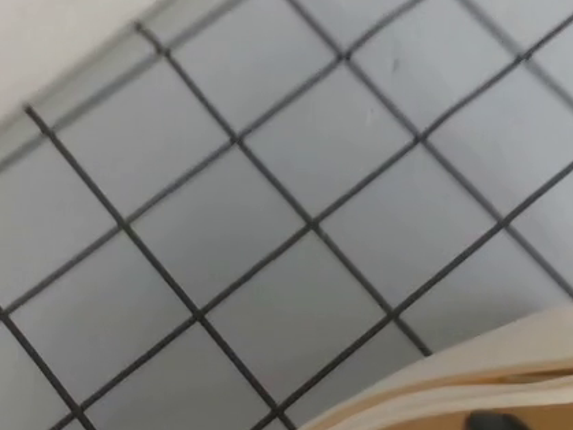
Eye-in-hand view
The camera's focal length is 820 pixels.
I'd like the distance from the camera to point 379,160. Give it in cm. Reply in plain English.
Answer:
The image puts point 379,160 at a depth of 32.6cm.
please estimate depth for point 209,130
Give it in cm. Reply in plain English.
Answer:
The distance from the camera to point 209,130 is 32.9cm.
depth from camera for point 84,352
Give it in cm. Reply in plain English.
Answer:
Along the camera's viewing axis, point 84,352 is 29.8cm out.
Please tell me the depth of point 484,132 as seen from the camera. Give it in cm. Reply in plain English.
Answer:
Point 484,132 sits 33.0cm from the camera.
